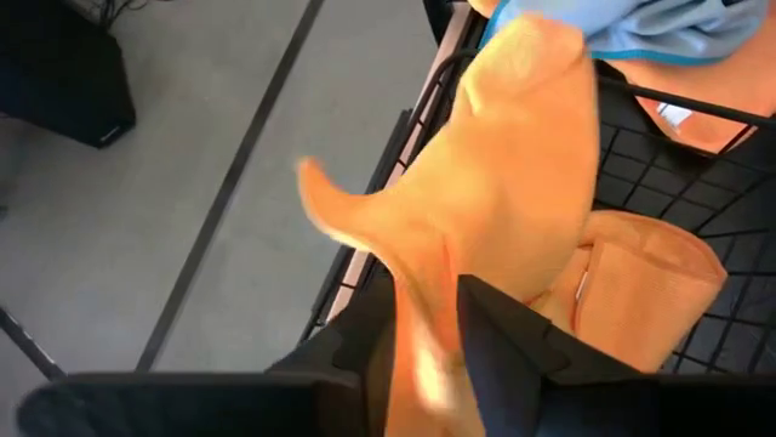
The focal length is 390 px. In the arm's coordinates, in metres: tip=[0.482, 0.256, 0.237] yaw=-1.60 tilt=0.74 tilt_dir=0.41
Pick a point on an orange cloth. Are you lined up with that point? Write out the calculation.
Orange cloth: pixel (734, 84)
Where the gripper would land, going straight down: (510, 327)
Error right in the picture ≈ 0.175 m
Error up in the picture ≈ 0.164 m
Picture right, in the arm's axes = (cos(yaw), sin(yaw)) = (cos(-1.60), sin(-1.60)) = (-0.029, -1.000)
Picture up, in the arm's axes = (-sin(yaw), cos(yaw)) = (1.000, -0.029)
Move = error right × picture right + error up × picture up = 0.175 × (-0.029, -1.000) + 0.164 × (1.000, -0.029) = (0.159, -0.180) m
Goal = tip + move = (0.482, 0.256) + (0.159, -0.180) = (0.641, 0.076) m
Length of the move = √(0.159² + (-0.180)²) = 0.240 m
Lined up (within 0.02 m)? 0.240 ≥ 0.02, so no
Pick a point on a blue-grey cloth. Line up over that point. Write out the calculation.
Blue-grey cloth: pixel (680, 32)
Where the gripper would land, going straight down: (510, 327)
Error right in the picture ≈ 0.141 m
Error up in the picture ≈ 0.197 m
Picture right, in the arm's axes = (cos(yaw), sin(yaw)) = (cos(-1.60), sin(-1.60)) = (-0.029, -1.000)
Picture up, in the arm's axes = (-sin(yaw), cos(yaw)) = (1.000, -0.029)
Move = error right × picture right + error up × picture up = 0.141 × (-0.029, -1.000) + 0.197 × (1.000, -0.029) = (0.193, -0.147) m
Goal = tip + move = (0.482, 0.256) + (0.193, -0.147) = (0.675, 0.109) m
Length of the move = √(0.193² + (-0.147)²) = 0.243 m
Lined up before the move (within 0.02 m)? 0.243 ≥ 0.02, so no
